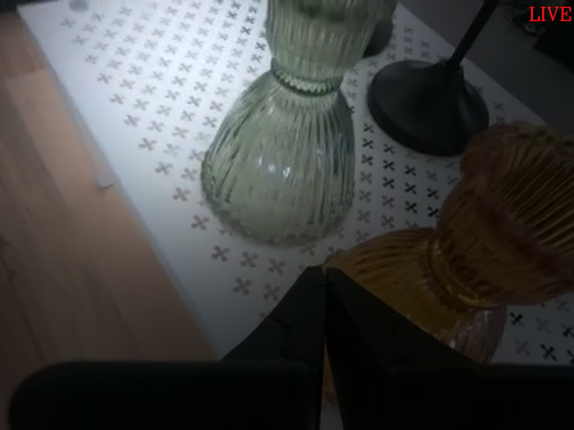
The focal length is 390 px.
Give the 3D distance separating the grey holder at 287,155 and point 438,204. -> About 86 millimetres.
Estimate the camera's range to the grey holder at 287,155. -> About 142 millimetres.
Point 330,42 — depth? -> About 108 millimetres.
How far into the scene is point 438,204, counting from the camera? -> About 185 millimetres.
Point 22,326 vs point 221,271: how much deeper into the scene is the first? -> About 116 millimetres.
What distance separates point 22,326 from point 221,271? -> About 203 millimetres.
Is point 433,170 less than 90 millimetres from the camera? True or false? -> False.
